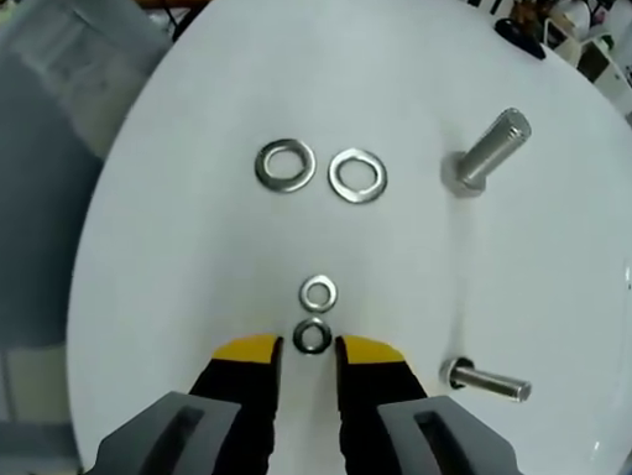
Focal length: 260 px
In the actual world, the small bolt at 487,382 is how far from pixel 267,57? -> about 10.3 inches
Figure out whether pixel 476,308 or the small bolt at 487,382 is nearer the camera. -> the small bolt at 487,382
Say how much deeper pixel 155,45 sits than pixel 131,126. -> about 1.2 inches
I want to know how far pixel 356,88 is from the camera. -> about 6.7 inches
Of pixel 267,57 and pixel 343,285, is the latter farther from the camera? -> no
Please determine how far apart pixel 372,267 and pixel 155,45 are. -> about 12.1 inches
i need the depth for pixel 372,267 -> about 5.3 inches
